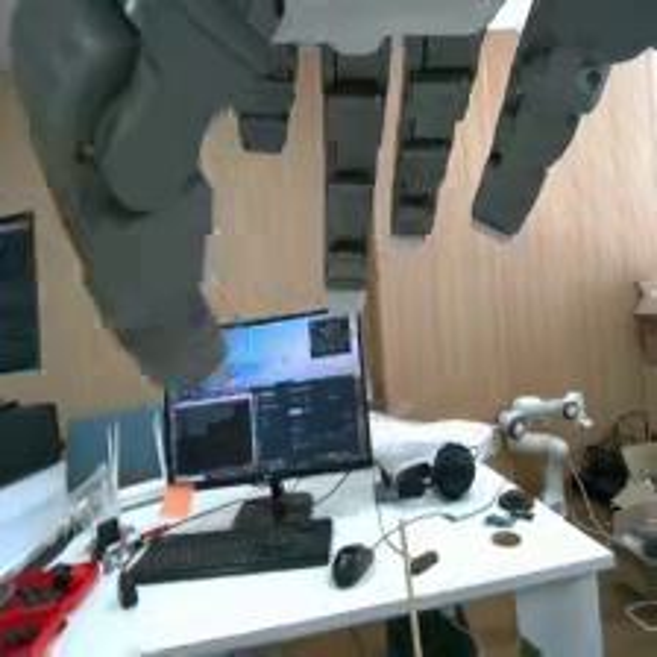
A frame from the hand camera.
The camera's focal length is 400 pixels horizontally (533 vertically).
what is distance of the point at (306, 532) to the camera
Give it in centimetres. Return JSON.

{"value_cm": 91.0}

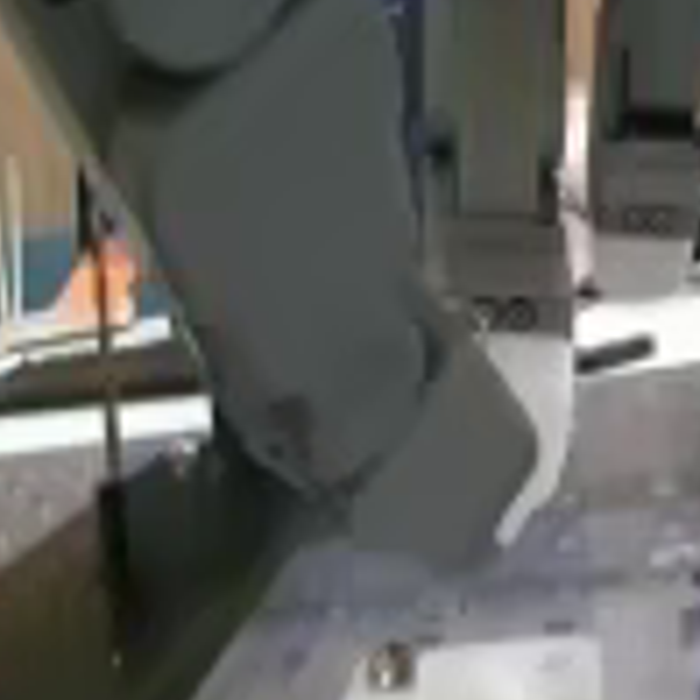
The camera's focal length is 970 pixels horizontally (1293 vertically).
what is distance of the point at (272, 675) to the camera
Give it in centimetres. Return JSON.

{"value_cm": 18.3}

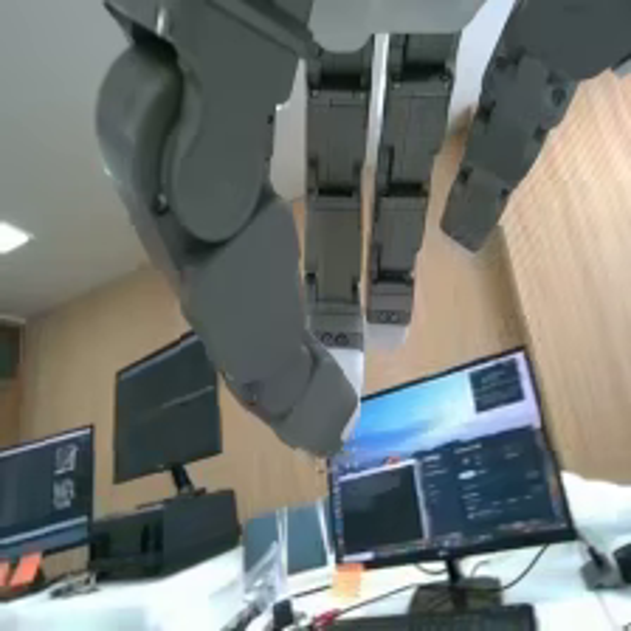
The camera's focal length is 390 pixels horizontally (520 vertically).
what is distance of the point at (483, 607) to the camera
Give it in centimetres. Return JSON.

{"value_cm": 77.2}

